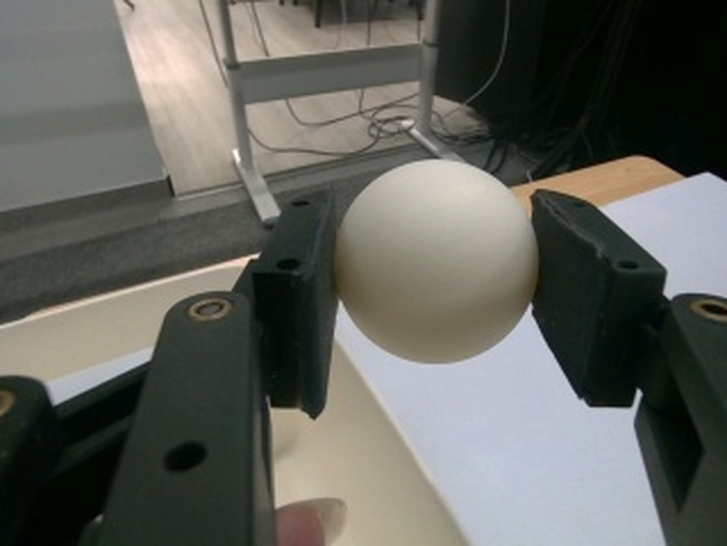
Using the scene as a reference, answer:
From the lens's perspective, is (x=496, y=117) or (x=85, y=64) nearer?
(x=85, y=64)

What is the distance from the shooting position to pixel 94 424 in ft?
0.249

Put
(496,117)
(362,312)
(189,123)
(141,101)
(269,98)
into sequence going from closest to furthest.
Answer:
(362,312) < (141,101) < (269,98) < (496,117) < (189,123)

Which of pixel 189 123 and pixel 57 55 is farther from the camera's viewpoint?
pixel 189 123

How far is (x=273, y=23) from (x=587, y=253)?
3749mm

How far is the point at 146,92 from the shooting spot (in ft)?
8.158

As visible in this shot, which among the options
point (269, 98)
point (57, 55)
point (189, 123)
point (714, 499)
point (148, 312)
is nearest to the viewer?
point (714, 499)

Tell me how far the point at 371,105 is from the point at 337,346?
239.0 cm

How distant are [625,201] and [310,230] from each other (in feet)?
1.897

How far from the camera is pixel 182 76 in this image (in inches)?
105.24

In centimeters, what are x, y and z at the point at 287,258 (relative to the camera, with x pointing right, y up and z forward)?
(-1.3, 0.3, 8.6)

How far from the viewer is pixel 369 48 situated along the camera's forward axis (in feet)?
5.913

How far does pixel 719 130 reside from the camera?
1257mm

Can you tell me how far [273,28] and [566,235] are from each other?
3.655 meters

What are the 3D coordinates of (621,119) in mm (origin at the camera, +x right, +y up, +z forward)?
(844, 501, 1540)

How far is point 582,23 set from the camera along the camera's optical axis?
151.4cm

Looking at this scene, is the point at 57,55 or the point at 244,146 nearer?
the point at 57,55

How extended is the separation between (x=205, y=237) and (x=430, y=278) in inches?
62.36

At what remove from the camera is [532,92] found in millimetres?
1828

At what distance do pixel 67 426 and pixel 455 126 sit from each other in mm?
2347

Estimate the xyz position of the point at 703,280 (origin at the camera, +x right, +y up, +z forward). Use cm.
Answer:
(33.7, -0.8, 46.1)

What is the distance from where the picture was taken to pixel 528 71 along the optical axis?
1.791 metres

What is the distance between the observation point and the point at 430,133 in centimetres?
212.7
